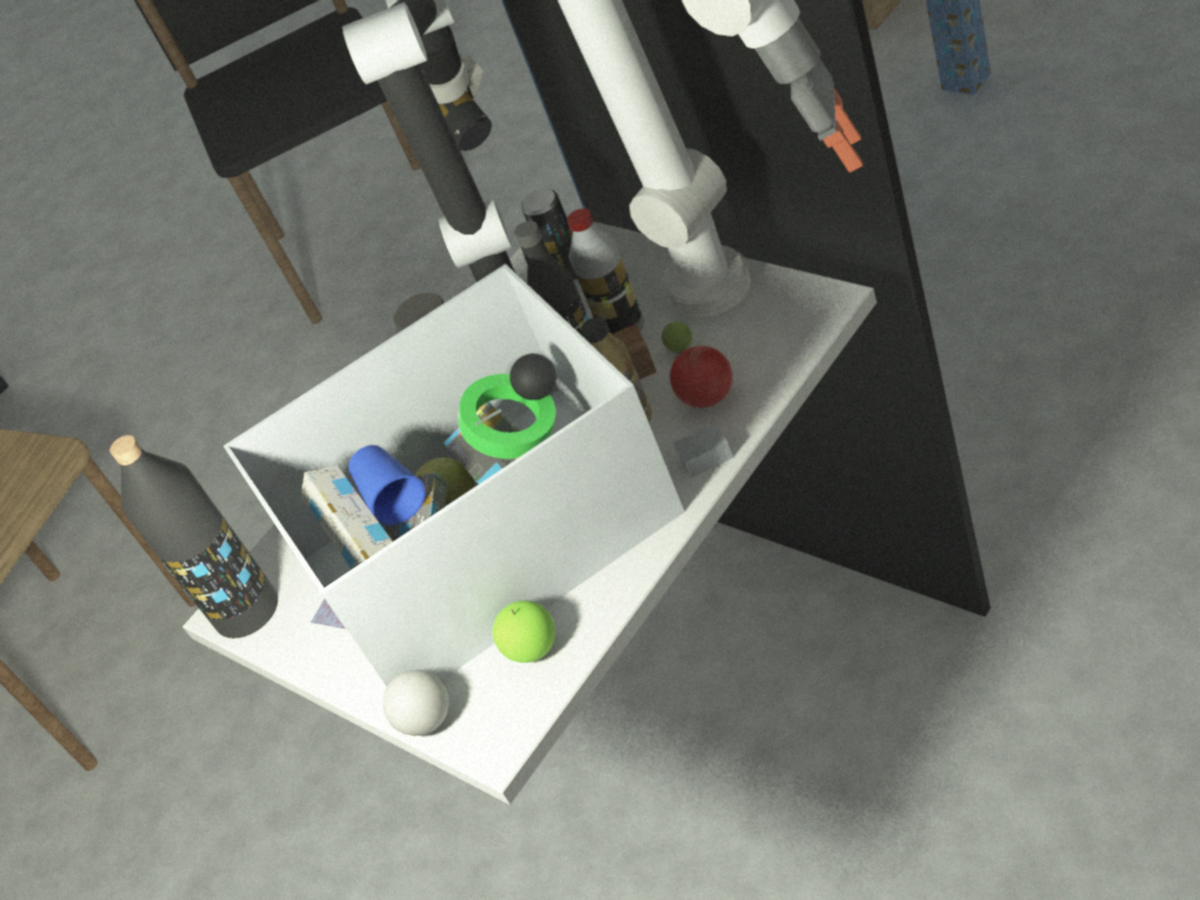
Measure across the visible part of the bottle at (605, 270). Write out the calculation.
True span ≈ 6.3 cm
Opposite edges: (578, 281), (623, 264)
Span in pixels = √((623 − 578)² + (281 − 264)²) = 48 px
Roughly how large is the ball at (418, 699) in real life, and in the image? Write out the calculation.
True span ≈ 7.1 cm
Opposite edges: (392, 726), (438, 679)
Span in pixels = √((438 − 392)² + (726 − 679)²) = 66 px
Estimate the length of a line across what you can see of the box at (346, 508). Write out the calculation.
True span ≈ 5.3 cm
Opposite edges: (322, 525), (361, 499)
Span in pixels = √((361 − 322)² + (525 − 499)²) = 47 px
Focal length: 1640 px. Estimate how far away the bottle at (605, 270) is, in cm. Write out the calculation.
Distance = focal length × true span / span in pixels = 1640 × 6.3 / 48 = 215.2 cm
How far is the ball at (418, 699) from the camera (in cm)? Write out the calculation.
Distance = focal length × true span / span in pixels = 1640 × 7.1 / 66 = 176.4 cm
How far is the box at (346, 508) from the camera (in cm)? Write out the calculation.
Distance = focal length × true span / span in pixels = 1640 × 5.3 / 47 = 184.9 cm
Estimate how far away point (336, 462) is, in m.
2.01
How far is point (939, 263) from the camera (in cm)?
326.6
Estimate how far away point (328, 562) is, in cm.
204.5
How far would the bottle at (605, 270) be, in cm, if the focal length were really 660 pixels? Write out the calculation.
Distance = focal length × true span / span in pixels = 660 × 6.3 / 48 = 86.6 cm
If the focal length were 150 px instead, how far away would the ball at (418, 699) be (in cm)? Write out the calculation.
Distance = focal length × true span / span in pixels = 150 × 7.1 / 66 = 16.1 cm
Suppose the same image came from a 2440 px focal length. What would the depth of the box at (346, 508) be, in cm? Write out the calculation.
Distance = focal length × true span / span in pixels = 2440 × 5.3 / 47 = 275.1 cm
